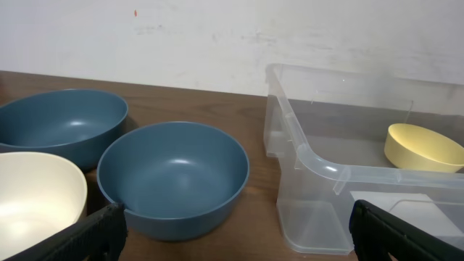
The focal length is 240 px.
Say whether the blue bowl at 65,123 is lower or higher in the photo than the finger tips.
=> higher
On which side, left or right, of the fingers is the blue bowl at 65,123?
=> left
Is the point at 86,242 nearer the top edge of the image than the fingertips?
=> no
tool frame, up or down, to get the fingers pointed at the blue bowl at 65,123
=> down
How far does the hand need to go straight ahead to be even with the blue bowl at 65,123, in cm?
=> 29.0
